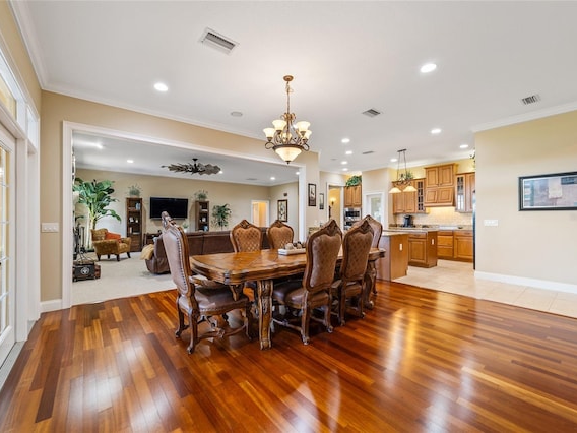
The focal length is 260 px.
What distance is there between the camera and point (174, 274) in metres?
2.39

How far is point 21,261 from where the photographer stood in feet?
7.82

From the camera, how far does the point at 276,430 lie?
1.43m

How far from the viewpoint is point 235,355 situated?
87.7 inches

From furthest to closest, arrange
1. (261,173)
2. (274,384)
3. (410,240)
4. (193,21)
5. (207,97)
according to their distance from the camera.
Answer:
(261,173) → (410,240) → (207,97) → (193,21) → (274,384)

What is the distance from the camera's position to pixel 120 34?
7.64ft

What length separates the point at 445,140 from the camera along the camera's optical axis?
5763 millimetres

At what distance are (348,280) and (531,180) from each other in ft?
12.9

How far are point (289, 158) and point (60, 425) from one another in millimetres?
2999

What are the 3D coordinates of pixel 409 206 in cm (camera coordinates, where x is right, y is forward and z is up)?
(374, 821, 30)

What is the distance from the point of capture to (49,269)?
3.20m

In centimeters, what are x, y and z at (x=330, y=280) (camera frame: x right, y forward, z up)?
(41, 260, -63)

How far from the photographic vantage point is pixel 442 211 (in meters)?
7.80

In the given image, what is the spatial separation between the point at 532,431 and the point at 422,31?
295cm

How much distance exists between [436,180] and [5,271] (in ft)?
28.7

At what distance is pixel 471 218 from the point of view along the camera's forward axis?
7243 millimetres

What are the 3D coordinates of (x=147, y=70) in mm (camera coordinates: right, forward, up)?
(-1591, 2914, 1645)

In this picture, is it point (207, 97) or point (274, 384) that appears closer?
point (274, 384)

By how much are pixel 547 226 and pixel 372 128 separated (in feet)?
10.5

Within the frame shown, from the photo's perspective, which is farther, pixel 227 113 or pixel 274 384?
pixel 227 113

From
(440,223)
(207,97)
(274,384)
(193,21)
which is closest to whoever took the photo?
(274,384)

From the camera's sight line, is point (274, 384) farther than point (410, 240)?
No

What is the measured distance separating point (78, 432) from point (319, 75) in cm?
359
